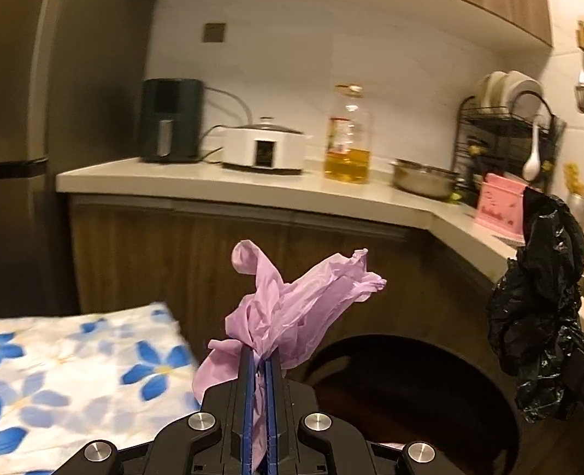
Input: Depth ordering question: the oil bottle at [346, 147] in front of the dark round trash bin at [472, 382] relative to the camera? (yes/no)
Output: no
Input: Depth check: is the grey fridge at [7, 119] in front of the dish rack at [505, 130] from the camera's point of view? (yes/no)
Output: yes
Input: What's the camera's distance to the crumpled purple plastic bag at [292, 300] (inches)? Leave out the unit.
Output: 5.1
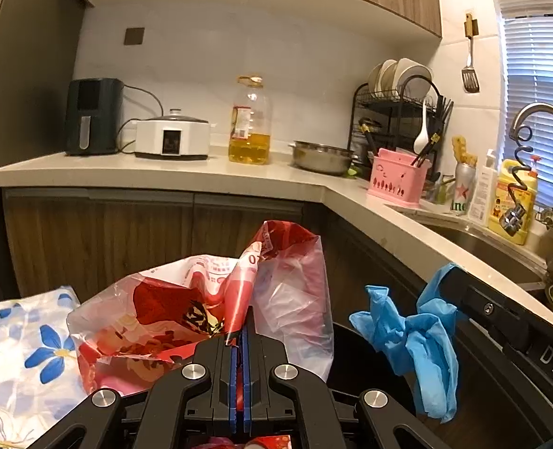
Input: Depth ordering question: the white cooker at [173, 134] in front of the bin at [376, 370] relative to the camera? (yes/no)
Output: no
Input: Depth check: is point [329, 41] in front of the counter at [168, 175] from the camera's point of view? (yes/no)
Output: no
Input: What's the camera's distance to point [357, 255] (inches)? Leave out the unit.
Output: 23.9
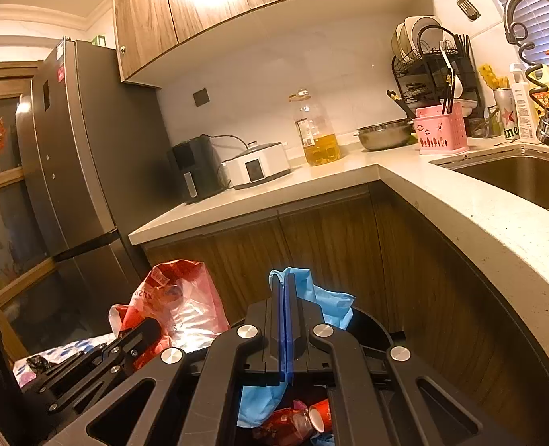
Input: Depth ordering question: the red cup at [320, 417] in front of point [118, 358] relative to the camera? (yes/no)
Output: no
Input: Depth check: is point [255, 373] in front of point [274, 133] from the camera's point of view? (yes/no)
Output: yes
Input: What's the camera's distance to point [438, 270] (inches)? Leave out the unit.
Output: 14.8
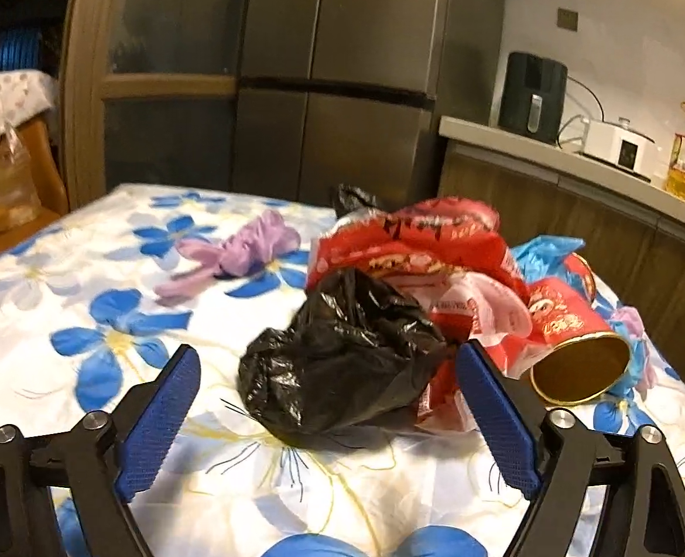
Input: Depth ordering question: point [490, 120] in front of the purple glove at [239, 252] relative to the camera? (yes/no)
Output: no
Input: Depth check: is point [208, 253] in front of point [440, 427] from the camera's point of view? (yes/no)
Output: no
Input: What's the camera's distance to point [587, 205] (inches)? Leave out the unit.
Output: 28.0
